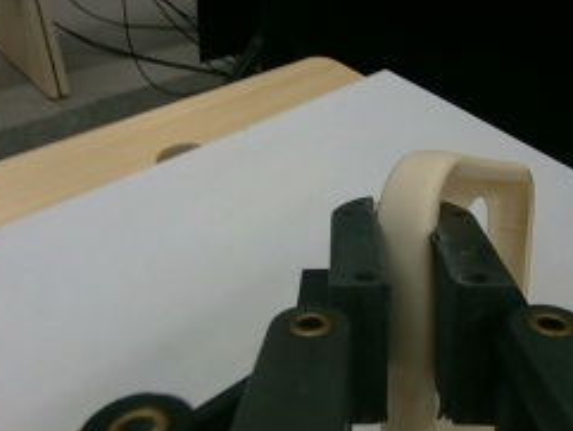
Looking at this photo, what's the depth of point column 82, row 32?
199.7 cm.
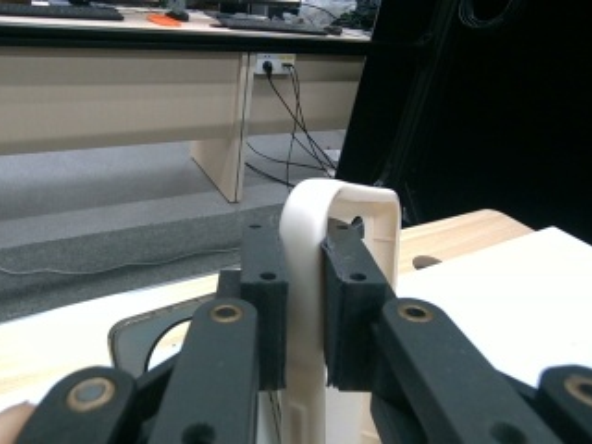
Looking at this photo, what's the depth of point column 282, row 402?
10.2 cm.
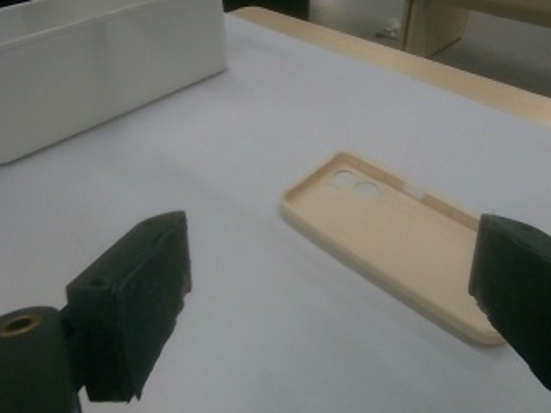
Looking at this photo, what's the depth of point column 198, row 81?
42.0 cm.
